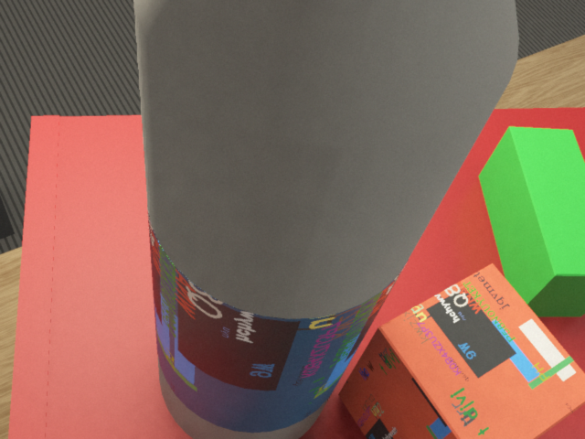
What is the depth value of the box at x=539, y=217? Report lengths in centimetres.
~36.1 centimetres.
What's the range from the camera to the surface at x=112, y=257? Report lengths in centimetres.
~36.8 centimetres.
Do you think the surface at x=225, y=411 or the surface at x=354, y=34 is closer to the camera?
The surface at x=354, y=34.
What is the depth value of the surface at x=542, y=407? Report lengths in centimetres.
~26.4 centimetres.
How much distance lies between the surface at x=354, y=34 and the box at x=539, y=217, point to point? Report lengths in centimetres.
~27.4 centimetres.
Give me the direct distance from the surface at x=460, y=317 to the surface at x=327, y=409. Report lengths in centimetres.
~9.5 centimetres.
